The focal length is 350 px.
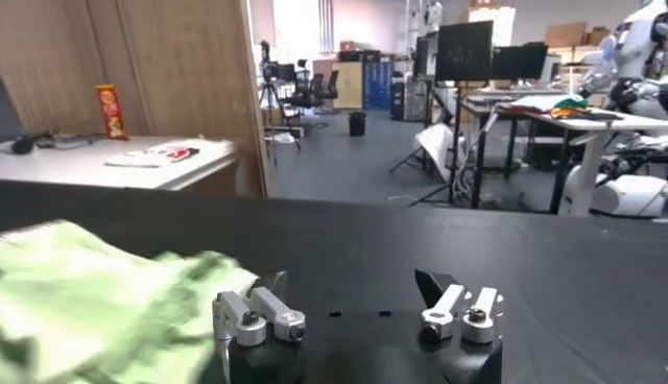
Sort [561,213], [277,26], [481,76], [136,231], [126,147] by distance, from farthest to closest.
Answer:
[277,26], [561,213], [481,76], [126,147], [136,231]

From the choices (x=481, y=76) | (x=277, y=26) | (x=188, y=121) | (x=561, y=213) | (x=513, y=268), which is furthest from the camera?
(x=277, y=26)

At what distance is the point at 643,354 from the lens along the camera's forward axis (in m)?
0.304

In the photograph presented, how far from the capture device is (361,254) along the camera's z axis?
1.574 ft

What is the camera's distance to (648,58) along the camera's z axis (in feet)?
6.895

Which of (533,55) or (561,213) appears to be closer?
(561,213)

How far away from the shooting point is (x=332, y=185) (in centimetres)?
320.4

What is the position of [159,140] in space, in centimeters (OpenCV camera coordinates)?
(-66.5, -21.6, 128.4)

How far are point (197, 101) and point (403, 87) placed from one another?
550.1cm

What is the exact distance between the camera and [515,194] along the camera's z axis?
2.785 meters

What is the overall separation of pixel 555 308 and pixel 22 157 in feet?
4.958

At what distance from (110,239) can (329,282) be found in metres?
0.377

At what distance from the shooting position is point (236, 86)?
1476 mm

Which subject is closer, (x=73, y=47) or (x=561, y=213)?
(x=73, y=47)

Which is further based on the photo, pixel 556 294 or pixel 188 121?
pixel 188 121

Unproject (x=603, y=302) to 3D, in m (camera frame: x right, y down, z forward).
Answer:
(0.291, 0.113, 0.370)

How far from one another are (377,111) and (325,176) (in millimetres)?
4202

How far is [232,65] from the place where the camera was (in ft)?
4.734

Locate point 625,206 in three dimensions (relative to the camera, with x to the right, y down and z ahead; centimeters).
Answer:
(191.6, 5.4, 224.8)

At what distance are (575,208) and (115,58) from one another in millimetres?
2121

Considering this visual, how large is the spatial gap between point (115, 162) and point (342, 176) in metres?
2.544

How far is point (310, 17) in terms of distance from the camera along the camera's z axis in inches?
257.02

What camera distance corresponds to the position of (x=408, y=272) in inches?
17.15
